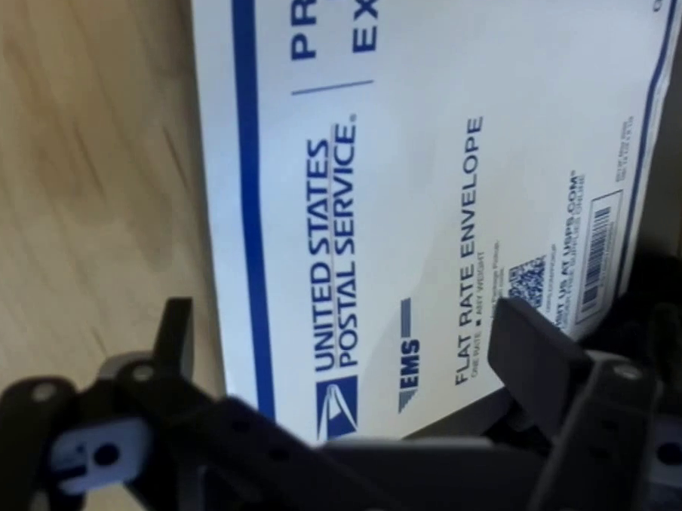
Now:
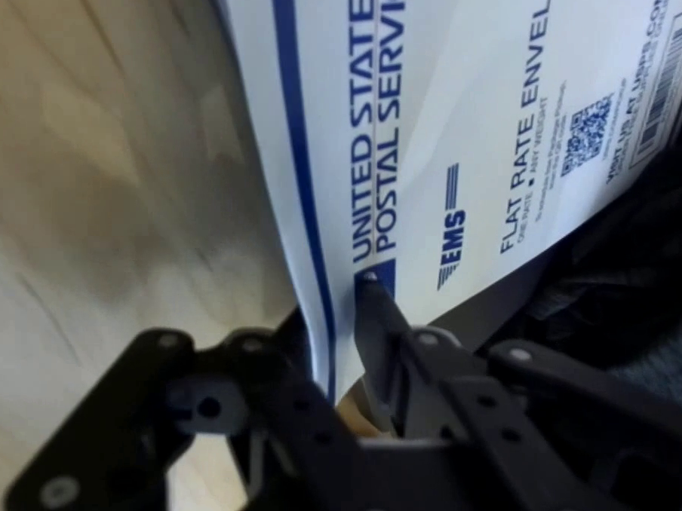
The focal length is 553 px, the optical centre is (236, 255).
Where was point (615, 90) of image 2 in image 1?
[547, 253]
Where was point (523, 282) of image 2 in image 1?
[487, 404]
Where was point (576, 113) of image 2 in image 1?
[512, 268]
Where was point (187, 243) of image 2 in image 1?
[204, 335]
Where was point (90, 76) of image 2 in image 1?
[153, 209]
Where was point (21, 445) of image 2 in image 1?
hidden
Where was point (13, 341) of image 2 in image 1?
hidden
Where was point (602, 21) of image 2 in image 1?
[532, 199]
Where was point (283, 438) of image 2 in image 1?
on the gripper
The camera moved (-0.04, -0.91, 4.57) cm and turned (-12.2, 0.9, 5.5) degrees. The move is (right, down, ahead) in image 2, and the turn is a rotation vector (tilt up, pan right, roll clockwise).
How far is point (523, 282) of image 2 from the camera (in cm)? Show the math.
In image 1: (487, 404)
Lens distortion: small
Without the rotation = (487, 404) rotated by (12.2, -0.9, -5.5) degrees = (477, 259)
Shift in x = 477 - 523 = -46 px
Pixels from centre = 477 - 236 = 241 px
Depth = (focal length * move right - pixels from centre * move ahead) / shift = (553 * (-0.04) - 241 * 4.57) / (-46) = (-22.12 - 1101.37) / (-46) = -1123.49 / (-46) = 24.4 cm
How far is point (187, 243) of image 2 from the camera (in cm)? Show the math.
In image 1: (204, 335)
Lens distortion: small
Without the rotation = (204, 335) rotated by (12.2, -0.9, -5.5) degrees = (198, 220)
Shift in y = 220 - 243 = -23 px
Pixels from centre = 220 - 255 = -35 px
Depth = (focal length * move down - pixels from centre * move ahead) / shift = (553 * (-0.91) - (-35) * 4.57) / (-23) = (-503.23 - (-159.95)) / (-23) = -343.28 / (-23) = 14.9 cm
